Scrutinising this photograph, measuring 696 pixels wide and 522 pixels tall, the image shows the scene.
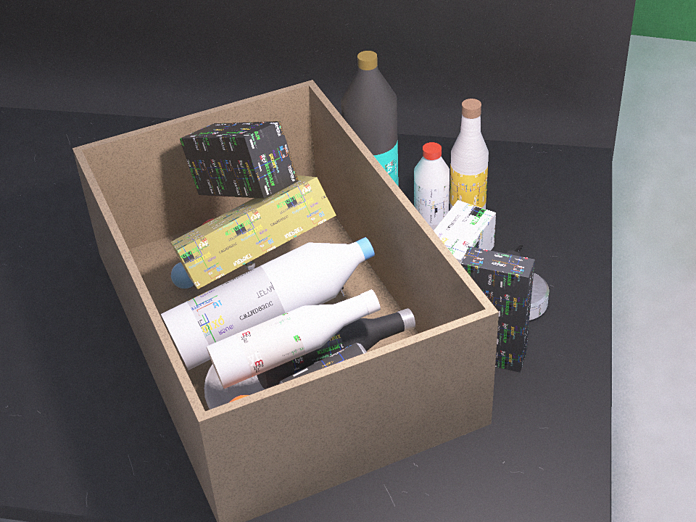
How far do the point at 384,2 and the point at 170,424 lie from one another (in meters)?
0.861

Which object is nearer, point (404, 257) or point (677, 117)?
point (404, 257)

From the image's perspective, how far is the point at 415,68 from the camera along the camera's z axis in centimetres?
207.7

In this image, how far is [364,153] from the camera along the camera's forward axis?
5.499ft

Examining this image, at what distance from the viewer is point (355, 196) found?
5.816 feet

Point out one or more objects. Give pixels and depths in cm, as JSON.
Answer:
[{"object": "bottle", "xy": [431, 185], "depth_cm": 180.7}]

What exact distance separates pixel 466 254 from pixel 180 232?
22.27 inches

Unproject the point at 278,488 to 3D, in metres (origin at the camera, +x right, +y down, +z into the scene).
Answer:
(-0.090, 0.293, 1.448)

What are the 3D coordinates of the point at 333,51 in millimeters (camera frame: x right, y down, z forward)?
(-26, -388, 2083)

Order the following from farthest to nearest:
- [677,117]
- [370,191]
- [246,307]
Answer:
[677,117] > [370,191] > [246,307]

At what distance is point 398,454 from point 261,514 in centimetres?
20.0

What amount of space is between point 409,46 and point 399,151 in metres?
0.194

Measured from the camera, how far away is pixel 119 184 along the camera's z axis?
5.840 feet

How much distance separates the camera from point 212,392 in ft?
5.139

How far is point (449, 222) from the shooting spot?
1778 millimetres

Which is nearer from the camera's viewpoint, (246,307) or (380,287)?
(246,307)

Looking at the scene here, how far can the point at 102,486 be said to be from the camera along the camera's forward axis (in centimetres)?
151.5

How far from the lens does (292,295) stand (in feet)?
5.136
